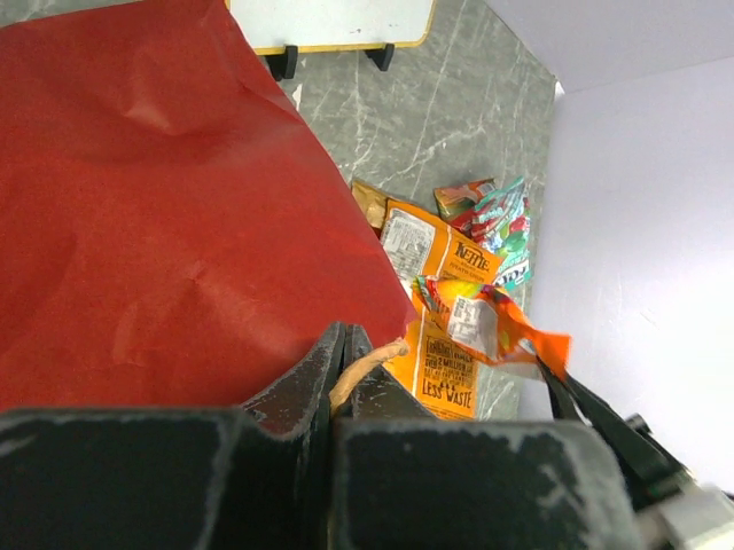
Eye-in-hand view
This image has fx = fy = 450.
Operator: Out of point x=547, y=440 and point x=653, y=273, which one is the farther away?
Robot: Point x=653, y=273
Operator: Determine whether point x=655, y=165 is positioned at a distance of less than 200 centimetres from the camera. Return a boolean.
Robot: True
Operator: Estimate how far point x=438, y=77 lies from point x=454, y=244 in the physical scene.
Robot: 26.0 centimetres
